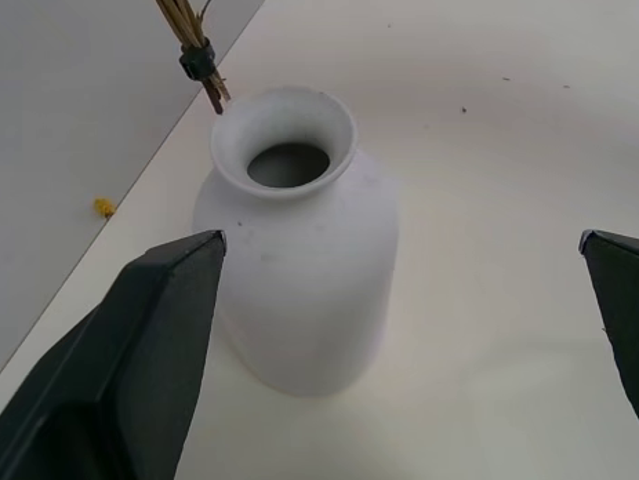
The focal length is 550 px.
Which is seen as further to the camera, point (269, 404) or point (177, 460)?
point (269, 404)

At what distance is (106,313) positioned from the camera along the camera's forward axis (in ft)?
0.233

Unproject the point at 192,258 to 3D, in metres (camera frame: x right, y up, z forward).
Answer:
(-0.020, -0.003, 0.088)

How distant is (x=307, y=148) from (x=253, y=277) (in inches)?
1.85

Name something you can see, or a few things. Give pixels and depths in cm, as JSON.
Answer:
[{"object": "yellow fleck", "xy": [105, 206], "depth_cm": 32.9}]

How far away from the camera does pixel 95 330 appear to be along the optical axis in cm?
6.9

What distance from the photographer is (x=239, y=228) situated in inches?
7.04

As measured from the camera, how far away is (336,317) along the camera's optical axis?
0.200m

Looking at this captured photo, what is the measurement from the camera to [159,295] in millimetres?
74

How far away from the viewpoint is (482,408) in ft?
0.826

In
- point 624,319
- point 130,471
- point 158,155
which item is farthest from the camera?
point 158,155

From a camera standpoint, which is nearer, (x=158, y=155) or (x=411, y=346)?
(x=411, y=346)

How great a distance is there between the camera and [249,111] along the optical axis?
17.6 cm

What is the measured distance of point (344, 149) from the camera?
0.568ft

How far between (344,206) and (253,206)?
0.097ft

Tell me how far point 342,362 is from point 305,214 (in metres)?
0.086

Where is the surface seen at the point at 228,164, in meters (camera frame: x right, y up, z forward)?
(-0.028, 0.024, 0.170)

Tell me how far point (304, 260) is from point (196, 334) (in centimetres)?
9.1
